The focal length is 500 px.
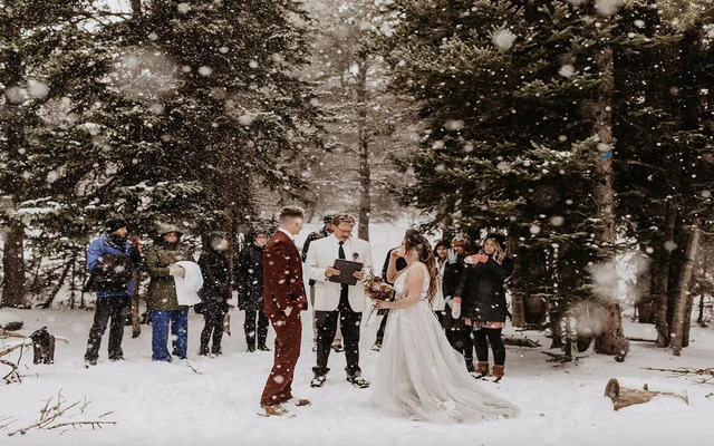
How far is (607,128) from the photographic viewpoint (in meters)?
8.36

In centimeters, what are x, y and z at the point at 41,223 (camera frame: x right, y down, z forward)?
(-608, 1, 972)

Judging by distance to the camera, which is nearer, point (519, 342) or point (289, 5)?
point (519, 342)

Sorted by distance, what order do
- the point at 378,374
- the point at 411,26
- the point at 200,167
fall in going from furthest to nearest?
the point at 200,167 → the point at 411,26 → the point at 378,374

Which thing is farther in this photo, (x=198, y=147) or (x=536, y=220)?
(x=198, y=147)

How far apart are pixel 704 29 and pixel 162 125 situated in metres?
10.2

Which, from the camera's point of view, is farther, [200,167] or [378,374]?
[200,167]

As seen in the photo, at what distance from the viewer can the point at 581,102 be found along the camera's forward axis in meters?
8.05

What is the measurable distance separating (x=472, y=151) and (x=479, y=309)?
2548mm

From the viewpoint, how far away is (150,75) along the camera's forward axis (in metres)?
10.9

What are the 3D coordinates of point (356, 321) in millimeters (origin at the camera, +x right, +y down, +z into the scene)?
(-8, 1352, 6891)

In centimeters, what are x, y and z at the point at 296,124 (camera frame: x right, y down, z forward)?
(-160, -260, 1324)

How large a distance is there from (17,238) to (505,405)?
12.8m

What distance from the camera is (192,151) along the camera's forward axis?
11.7 meters

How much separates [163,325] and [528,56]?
23.5 feet

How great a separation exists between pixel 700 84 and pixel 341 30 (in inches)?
583

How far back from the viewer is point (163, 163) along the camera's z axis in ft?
37.4

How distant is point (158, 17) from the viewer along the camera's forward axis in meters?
11.3

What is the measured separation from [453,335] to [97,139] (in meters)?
7.58

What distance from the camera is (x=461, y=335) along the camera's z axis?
26.7ft

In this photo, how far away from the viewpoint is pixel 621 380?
5.75 meters

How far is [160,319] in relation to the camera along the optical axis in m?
8.03

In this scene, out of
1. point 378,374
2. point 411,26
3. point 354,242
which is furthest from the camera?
point 411,26
